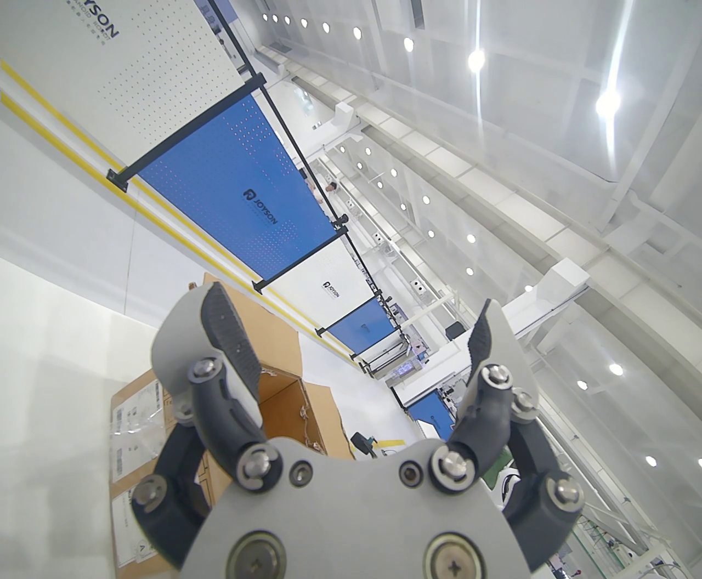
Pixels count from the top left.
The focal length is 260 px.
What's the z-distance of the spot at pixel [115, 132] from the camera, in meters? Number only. 1.509
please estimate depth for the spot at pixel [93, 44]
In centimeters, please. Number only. 118.7
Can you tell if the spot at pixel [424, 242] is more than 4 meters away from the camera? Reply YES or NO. YES
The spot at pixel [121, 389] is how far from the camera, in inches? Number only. 15.2
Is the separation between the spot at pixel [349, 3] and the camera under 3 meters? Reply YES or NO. NO
